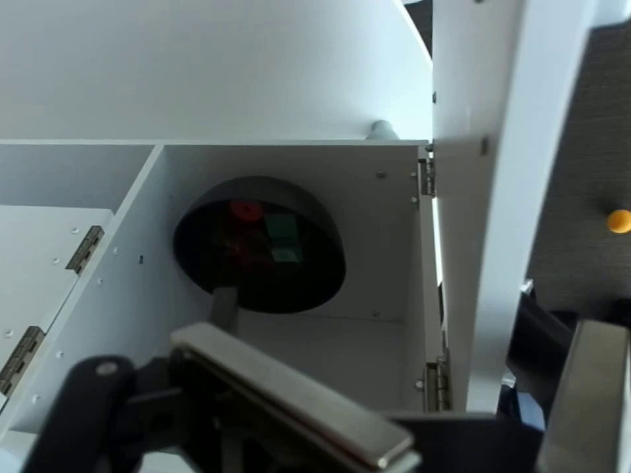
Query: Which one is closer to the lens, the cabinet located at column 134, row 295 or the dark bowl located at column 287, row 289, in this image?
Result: the cabinet
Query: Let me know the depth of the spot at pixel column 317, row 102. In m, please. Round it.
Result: ~0.50 m
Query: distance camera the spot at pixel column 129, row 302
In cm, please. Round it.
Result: ~40 cm
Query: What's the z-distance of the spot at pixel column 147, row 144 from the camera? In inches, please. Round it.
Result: ~18 in
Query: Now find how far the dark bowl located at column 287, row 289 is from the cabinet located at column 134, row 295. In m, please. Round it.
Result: ~0.17 m
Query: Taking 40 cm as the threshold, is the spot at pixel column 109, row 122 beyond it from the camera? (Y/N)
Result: Y
